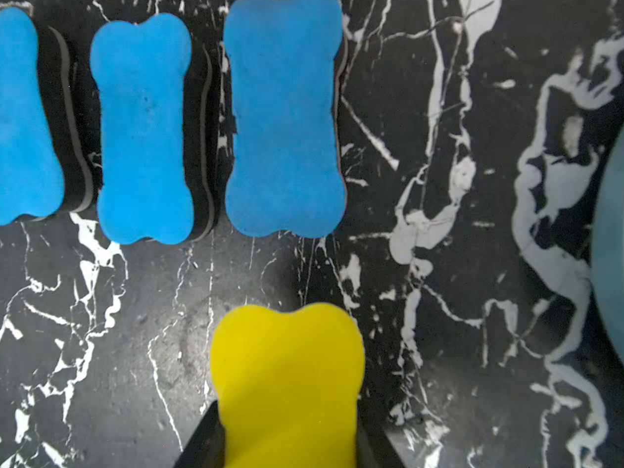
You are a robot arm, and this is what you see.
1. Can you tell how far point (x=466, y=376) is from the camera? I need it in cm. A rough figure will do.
12
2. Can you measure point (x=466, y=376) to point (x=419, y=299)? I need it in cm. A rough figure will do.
3
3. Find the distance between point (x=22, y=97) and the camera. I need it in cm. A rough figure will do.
11
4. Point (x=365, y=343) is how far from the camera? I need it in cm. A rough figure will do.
13
